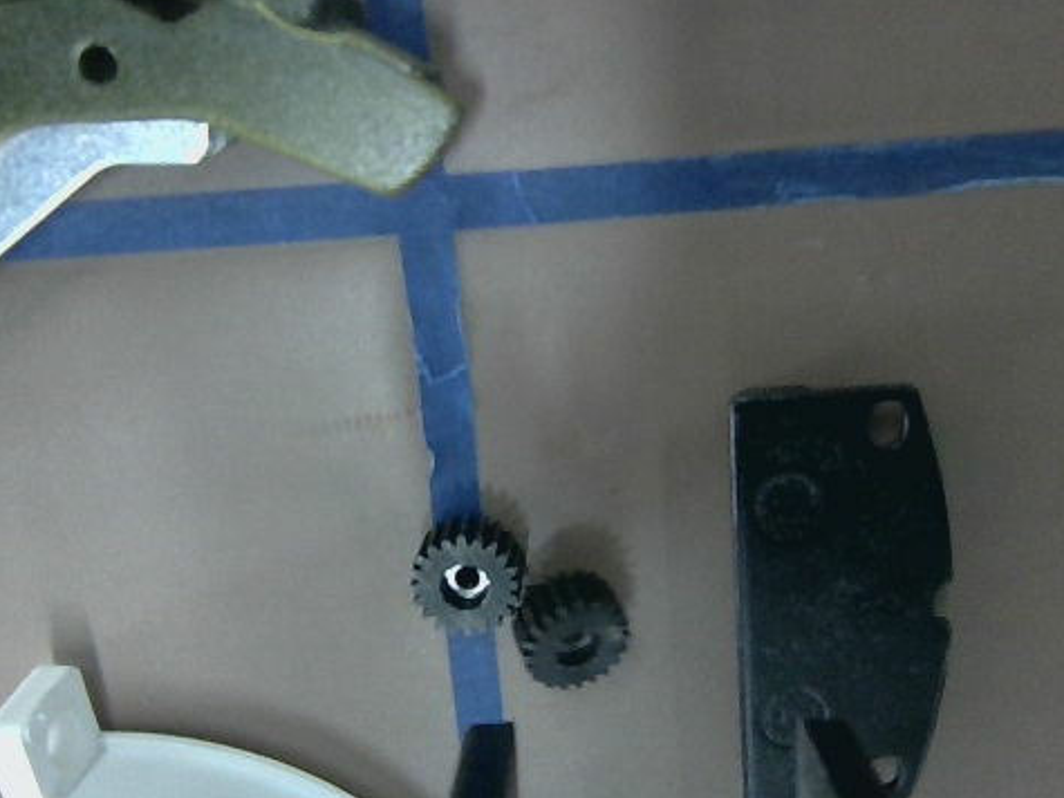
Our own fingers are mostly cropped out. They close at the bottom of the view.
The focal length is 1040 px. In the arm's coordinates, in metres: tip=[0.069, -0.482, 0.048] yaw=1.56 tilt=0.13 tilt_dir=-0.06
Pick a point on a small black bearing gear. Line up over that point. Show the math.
Small black bearing gear: at (572, 624)
Going straight down, the gripper lands at: (639, 630)
Offset right in the picture ≈ -0.014 m
Offset up in the picture ≈ 0.006 m
Picture right, in the arm's axes = (cos(yaw), sin(yaw)) = (cos(1.56), sin(1.56)) = (0.011, 1.000)
Picture up, in the arm's axes = (-sin(yaw), cos(yaw)) = (-1.000, 0.011)
Move = offset right * picture right + offset up * picture up = -0.014 * (0.011, 1.000) + 0.006 * (-1.000, 0.011) = (-0.006, -0.014) m
Target = tip + move = (0.069, -0.482) + (-0.006, -0.014) = (0.063, -0.496) m
Length of the move = sqrt((-0.006)^2 + (-0.014)^2) = 0.015 m
Lined up before moving (within 0.02 m)? 0.015 < 0.02, so yes
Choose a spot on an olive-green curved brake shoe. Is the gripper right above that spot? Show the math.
Olive-green curved brake shoe: at (23, 68)
Going straight down, the gripper lands at: (639, 630)
Offset right in the picture ≈ -0.099 m
Offset up in the picture ≈ 0.109 m
Picture right, in the arm's axes = (cos(yaw), sin(yaw)) = (cos(1.56), sin(1.56)) = (0.011, 1.000)
Picture up, in the arm's axes = (-sin(yaw), cos(yaw)) = (-1.000, 0.011)
Move = offset right * picture right + offset up * picture up = -0.099 * (0.011, 1.000) + 0.109 * (-1.000, 0.011) = (-0.110, -0.098) m
Target = tip + move = (0.069, -0.482) + (-0.110, -0.098) = (-0.041, -0.580) m
Length of the move = sqrt((-0.110)^2 + (-0.098)^2) = 0.147 m
Lined up (within 0.02 m)? 0.147 >= 0.02, so no
